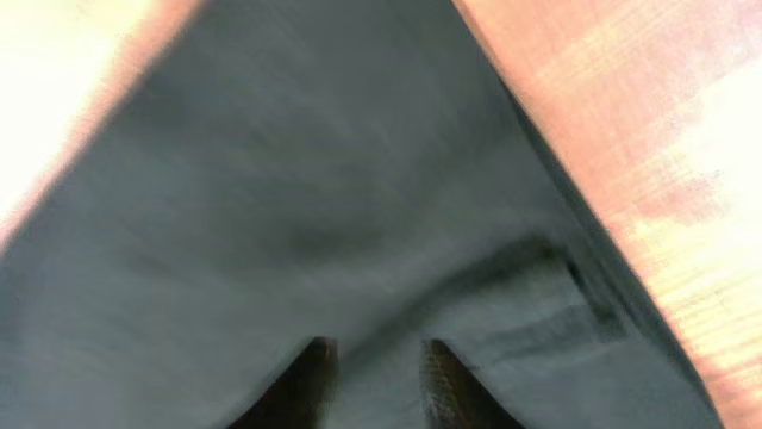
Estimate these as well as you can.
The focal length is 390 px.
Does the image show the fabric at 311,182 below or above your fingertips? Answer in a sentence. The fabric at 311,182 appears above the fingertips in the image.
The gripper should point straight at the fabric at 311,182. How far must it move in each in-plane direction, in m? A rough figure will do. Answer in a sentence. The move is 0.03 m to the left and 0.02 m up.
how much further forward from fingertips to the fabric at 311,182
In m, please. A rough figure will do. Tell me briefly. 0.08 m or so.
